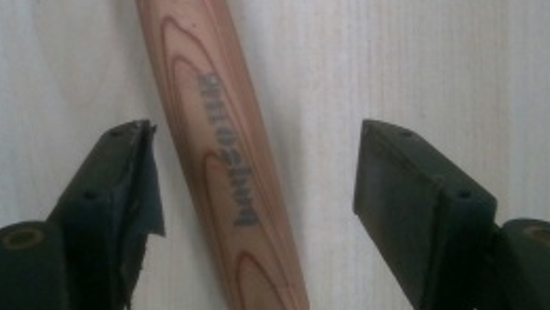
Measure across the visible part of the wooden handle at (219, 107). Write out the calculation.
Real span ≈ 2.4 cm
Endpoints: (167, 123), (256, 96)
Apparent span = √((256 − 167)² + (123 − 96)²) = 93 px
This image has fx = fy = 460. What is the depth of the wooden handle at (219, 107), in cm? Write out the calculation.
Distance from the camera = focal length × real span ÷ apparent span = 460 × 2.4 ÷ 93 = 11.9 cm
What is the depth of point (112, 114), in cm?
13.5
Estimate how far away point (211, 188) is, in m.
0.12
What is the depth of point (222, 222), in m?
0.12
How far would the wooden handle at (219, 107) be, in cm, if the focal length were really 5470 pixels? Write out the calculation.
Distance from the camera = focal length × real span ÷ apparent span = 5470 × 2.4 ÷ 93 = 141.2 cm
